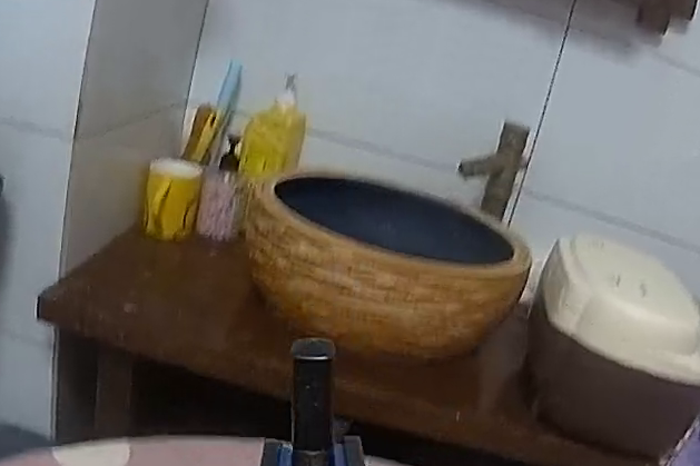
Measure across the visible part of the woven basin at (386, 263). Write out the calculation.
Actual size ≈ 35.4 cm
Opposite edges: (240, 228), (509, 313)
Size in pixels = √((509 - 240)² + (313 - 228)²) = 282 px
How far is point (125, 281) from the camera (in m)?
0.885
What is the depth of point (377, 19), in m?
1.066
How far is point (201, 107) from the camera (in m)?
1.105
